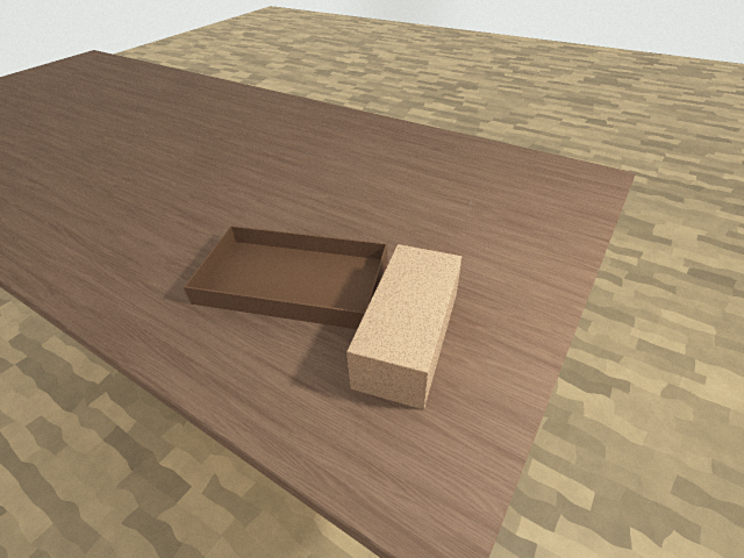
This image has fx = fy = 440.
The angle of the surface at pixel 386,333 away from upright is 90°.
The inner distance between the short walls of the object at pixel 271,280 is 26.3 centimeters.
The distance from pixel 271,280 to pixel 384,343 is 26.2 centimeters.
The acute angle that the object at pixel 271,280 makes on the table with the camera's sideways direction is 12°.
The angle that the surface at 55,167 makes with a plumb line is 90°.
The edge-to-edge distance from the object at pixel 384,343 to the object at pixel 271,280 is 1.2 centimeters.
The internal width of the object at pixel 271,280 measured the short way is 14.6 centimeters.
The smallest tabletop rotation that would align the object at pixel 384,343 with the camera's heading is 20°.
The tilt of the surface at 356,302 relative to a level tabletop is 0°.
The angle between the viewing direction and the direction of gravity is 47°.
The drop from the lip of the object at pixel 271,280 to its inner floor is 3.2 centimeters.
